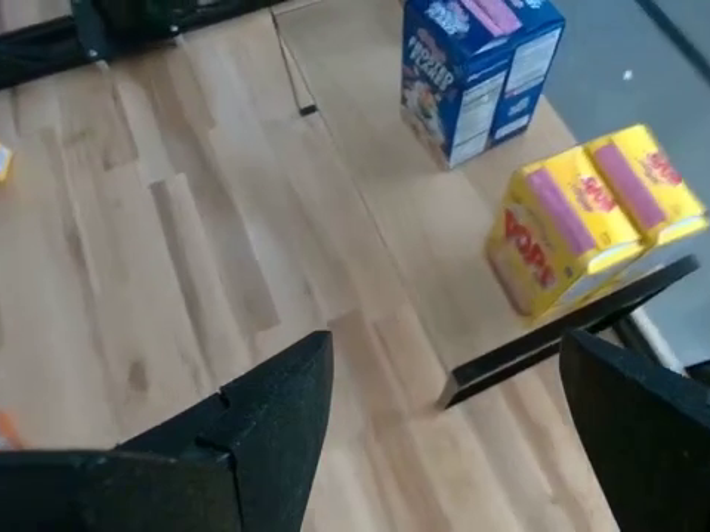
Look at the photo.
Which vertical direction in the frame gets the yellow boxes at (592,222) over to the blue box at (479,67)? -> up
In terms of the image's left and right, which way does the yellow boxes at (592,222) go to reach the blue box at (479,67)? -> left
